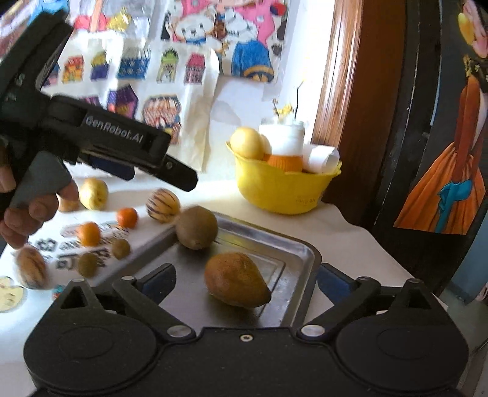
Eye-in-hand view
Would a ruler show the kiwi as wider than 90 mm? (Y/N)

N

Is the yellow fruit at (93, 194) nearer the camera than the pear, or is it the reverse?

the pear

Which is farther from the spot the photo was taken from, the tray or the white-and-orange jar?

the white-and-orange jar

Could you check which is nearer to the camera, the pale fruit at (245, 142) or the kiwi?

the kiwi

Please estimate how far the yellow bowl at (286, 189) lies from the tray at (299, 253).

around 104 mm

